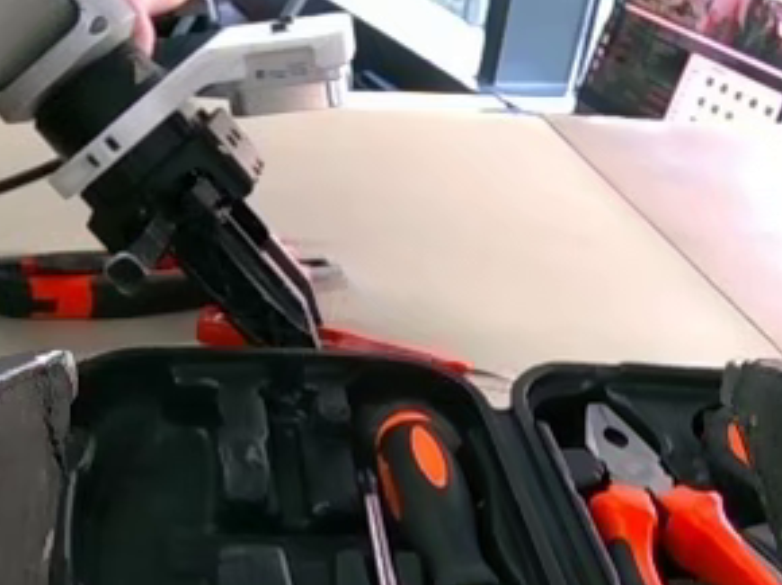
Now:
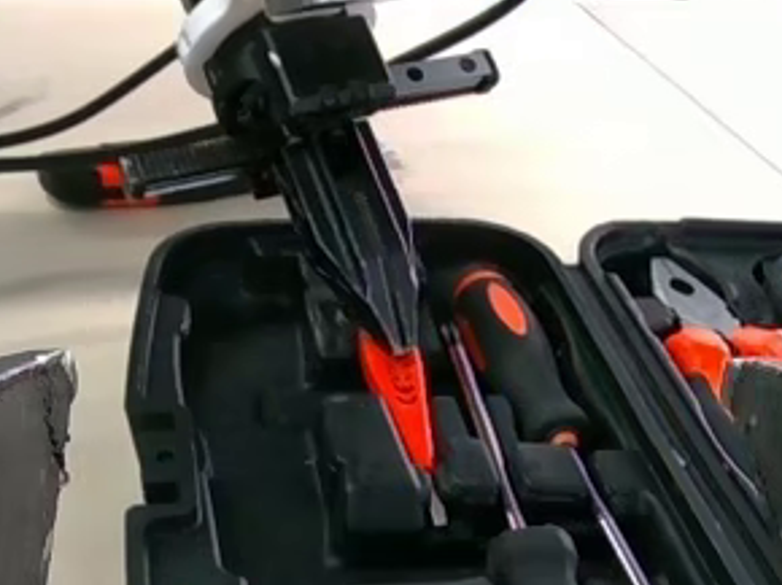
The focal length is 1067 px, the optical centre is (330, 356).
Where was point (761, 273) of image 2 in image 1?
[700, 425]
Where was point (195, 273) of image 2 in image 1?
[112, 401]
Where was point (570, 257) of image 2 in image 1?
[501, 401]
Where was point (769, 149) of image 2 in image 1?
[726, 283]
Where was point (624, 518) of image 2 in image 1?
out of view
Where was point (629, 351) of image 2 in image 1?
[551, 510]
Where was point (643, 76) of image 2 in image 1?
[605, 200]
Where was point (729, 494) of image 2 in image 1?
out of view
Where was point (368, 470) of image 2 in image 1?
out of view
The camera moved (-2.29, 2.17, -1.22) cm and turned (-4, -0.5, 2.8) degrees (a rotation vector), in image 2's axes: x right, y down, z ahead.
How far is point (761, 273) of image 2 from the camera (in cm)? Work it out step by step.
In image 1: (700, 425)
Lens distortion: small
Without the rotation = (700, 425) rotated by (4, 0.5, -2.8) degrees = (711, 332)
Parallax in y = 332 - 273 = 59 px
Pixels from centre = 332 - 356 = -24 px
Depth = (focal length * move down - pixels from centre * move ahead) / parallax = (1067 * 2.17 - (-24) * (-1.22)) / 59 = (2315.39 - 29.28) / 59 = 2286.11 / 59 = 38.7 cm
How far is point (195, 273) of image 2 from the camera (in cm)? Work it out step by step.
In image 1: (112, 401)
Lens distortion: small
Without the rotation = (112, 401) rotated by (4, 0.5, -2.8) degrees = (122, 337)
Parallax in x = 122 - 195 = -73 px
Pixels from centre = 122 - 330 = -208 px
Depth = (focal length * move right - pixels from centre * move ahead) / parallax = (1067 * (-2.29) - (-208) * (-1.22)) / (-73) = (-2443.43 - 253.76) / (-73) = -2697.19 / (-73) = 36.9 cm
